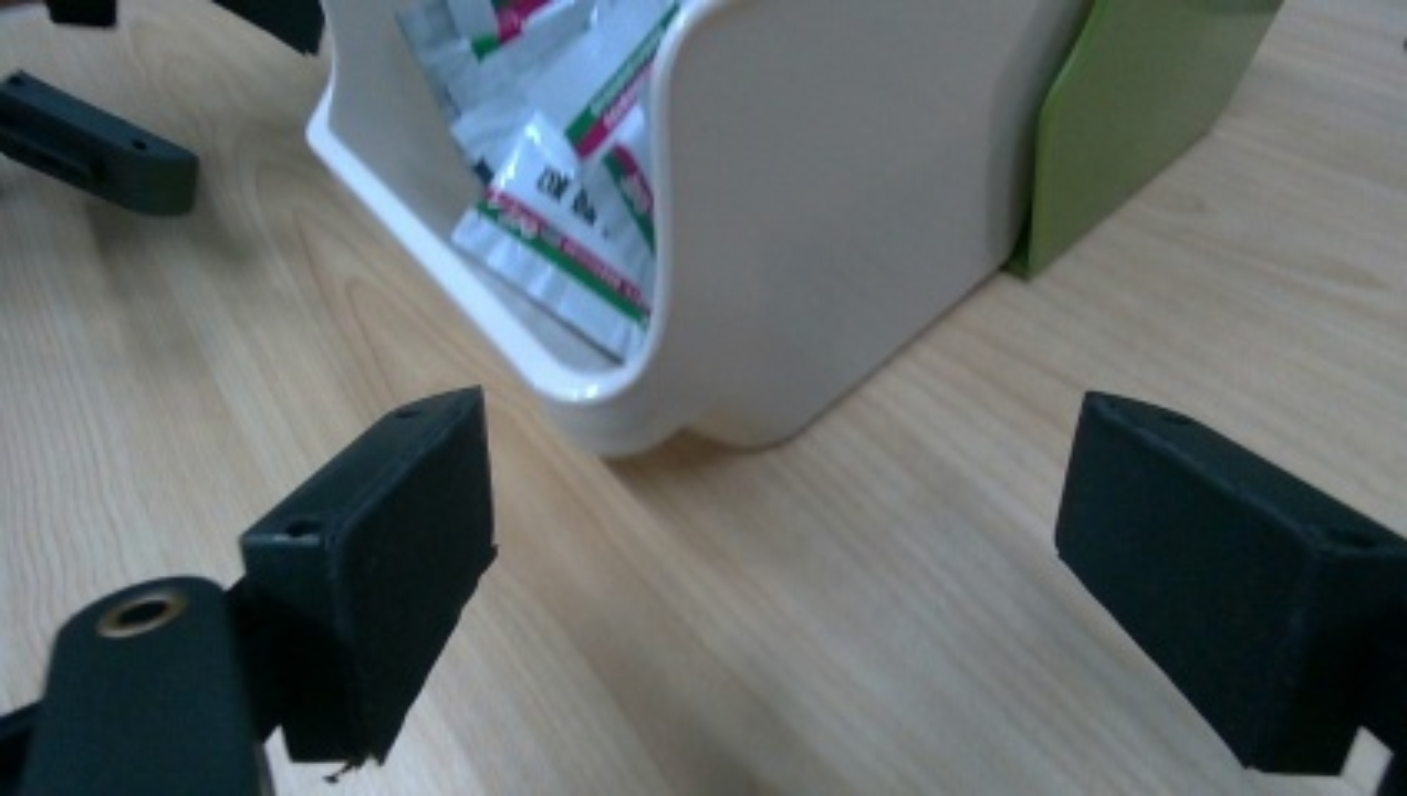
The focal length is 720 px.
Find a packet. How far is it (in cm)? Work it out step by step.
Pixel: (559, 240)
Endpoints: (536, 299), (611, 194)
Apparent span = √((611 - 536)² + (299 - 194)²) = 129 px
Physical span ≈ 2.8 cm
Distance from the camera = focal length × physical span / apparent span = 720 × 2.8 / 129 = 15.6 cm
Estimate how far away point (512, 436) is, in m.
0.185
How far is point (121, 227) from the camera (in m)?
0.254
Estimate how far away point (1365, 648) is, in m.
0.062
